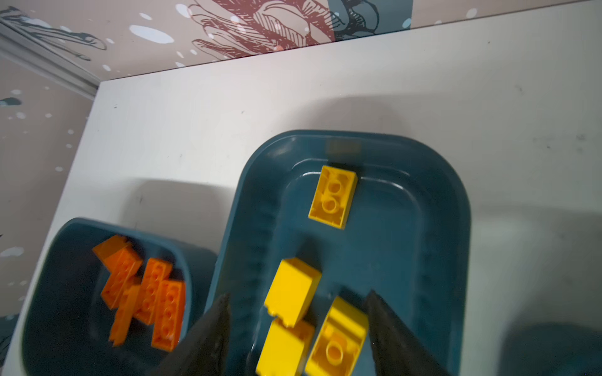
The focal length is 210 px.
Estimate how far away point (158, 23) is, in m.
0.30
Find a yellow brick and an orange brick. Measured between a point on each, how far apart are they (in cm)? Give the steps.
Yellow brick: at (287, 343), depth ≈ 17.2 cm
Orange brick: at (172, 289), depth ≈ 25.0 cm
Gap in the image plane ≈ 14.0 cm
Depth gap = 25.0 − 17.2 = 7.8 cm
Straight-line distance = √(gap in the image plane² + depth gap²) = √(14.0² + 7.8²) = 16.0 cm
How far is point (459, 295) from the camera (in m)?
0.11
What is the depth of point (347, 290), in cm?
19.3
